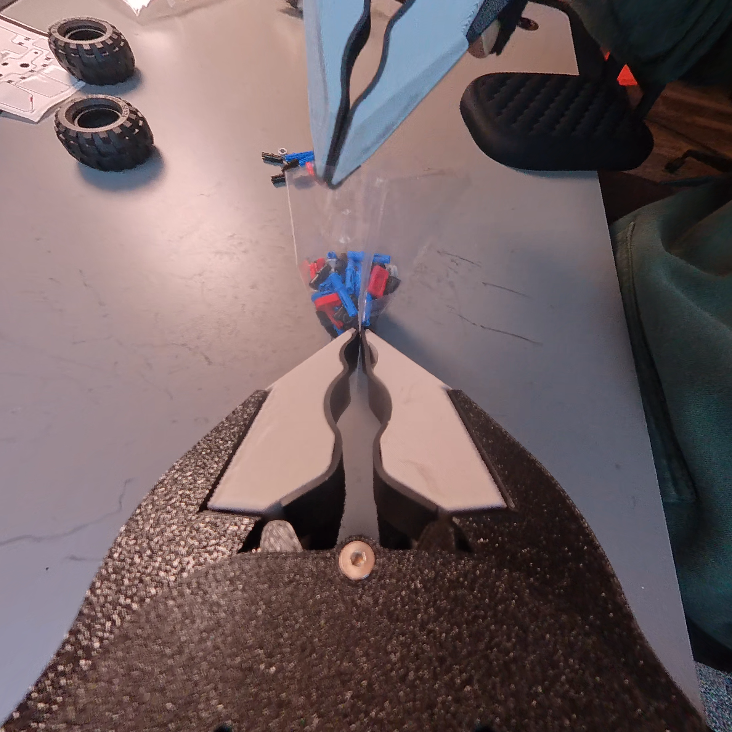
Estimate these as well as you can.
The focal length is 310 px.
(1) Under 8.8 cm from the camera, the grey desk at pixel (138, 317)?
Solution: no
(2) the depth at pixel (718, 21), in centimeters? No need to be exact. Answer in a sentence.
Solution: The camera is separated from pixel (718, 21) by 22 cm.
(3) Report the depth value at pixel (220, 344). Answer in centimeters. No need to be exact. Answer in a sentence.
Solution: The estimated depth of pixel (220, 344) from the camera is 18 cm.
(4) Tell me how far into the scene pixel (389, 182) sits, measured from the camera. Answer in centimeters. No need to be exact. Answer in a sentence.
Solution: Pixel (389, 182) appears at a camera distance of 25 cm.
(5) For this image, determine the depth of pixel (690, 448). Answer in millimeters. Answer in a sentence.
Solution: The range from the camera to pixel (690, 448) is 167 mm.
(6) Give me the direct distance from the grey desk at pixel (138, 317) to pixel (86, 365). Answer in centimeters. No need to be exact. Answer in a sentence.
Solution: A string stretched from the grey desk at pixel (138, 317) to pixel (86, 365) would measure 4 cm.
